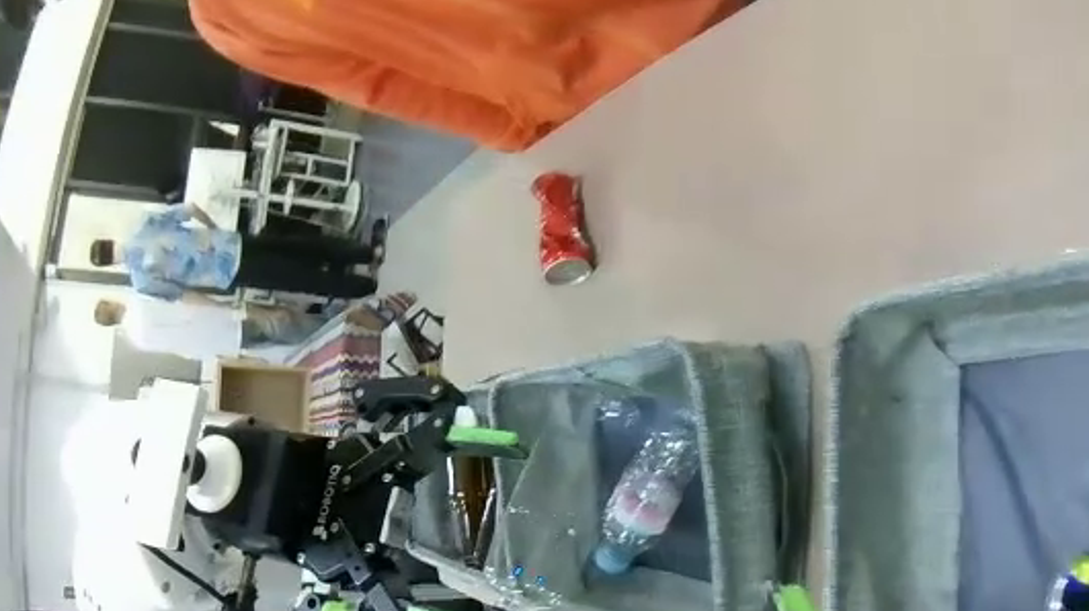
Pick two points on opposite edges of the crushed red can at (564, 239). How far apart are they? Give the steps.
True size: about 12.4 cm
Endpoints: (554, 174), (572, 283)
Apparent size = sqrt((572 - 554)^2 + (283 - 174)^2) = 110 px
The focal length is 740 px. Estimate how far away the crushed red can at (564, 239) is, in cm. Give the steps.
Depth = focal length * true size / apparent size = 740 * 12.4 / 110 = 83.4 cm
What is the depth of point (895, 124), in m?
0.444
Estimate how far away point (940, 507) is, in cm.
39.9
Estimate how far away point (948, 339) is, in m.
0.397
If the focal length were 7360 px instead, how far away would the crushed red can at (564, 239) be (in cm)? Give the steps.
Depth = focal length * true size / apparent size = 7360 * 12.4 / 110 = 829.7 cm
